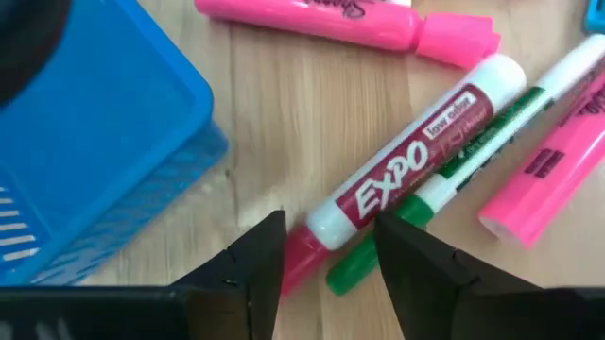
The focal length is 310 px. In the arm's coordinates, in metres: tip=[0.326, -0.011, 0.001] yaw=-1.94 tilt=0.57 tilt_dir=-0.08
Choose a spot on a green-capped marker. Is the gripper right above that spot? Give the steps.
Green-capped marker: at (354, 267)
Where the gripper would land: (332, 226)
Gap right in the image ≈ 0.007 m
Gap up in the image ≈ -0.015 m
Image right, in the arm's axes = (cos(yaw), sin(yaw)) = (cos(-1.94), sin(-1.94)) = (-0.361, -0.933)
Image up, in the arm's axes = (-sin(yaw), cos(yaw)) = (0.933, -0.361)
Move = gap right × image right + gap up × image up = 0.007 × (-0.361, -0.933) + (-0.015) × (0.933, -0.361) = (-0.017, -0.001) m
New position = tip + move = (0.326, -0.011) + (-0.017, -0.001) = (0.309, -0.012) m
Distance to move = √((-0.017)² + (-0.001)²) = 0.017 m
Lined up (within 0.02 m)? 0.017 < 0.02, so yes
